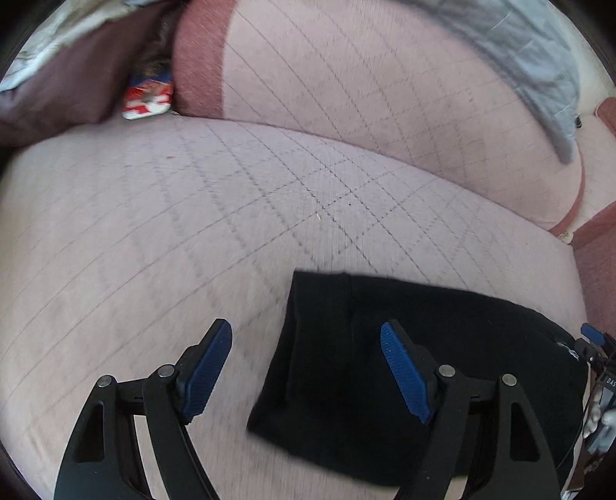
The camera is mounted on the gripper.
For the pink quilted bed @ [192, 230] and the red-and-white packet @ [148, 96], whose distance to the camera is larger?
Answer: the red-and-white packet
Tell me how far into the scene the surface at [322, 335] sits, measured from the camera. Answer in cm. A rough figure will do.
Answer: 13cm
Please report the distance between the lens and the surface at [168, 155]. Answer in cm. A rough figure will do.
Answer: 17cm
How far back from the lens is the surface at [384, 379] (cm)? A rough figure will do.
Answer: 12cm
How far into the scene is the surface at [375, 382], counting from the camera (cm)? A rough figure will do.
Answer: 12cm
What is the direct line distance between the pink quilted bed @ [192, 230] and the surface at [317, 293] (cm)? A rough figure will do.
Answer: 9cm
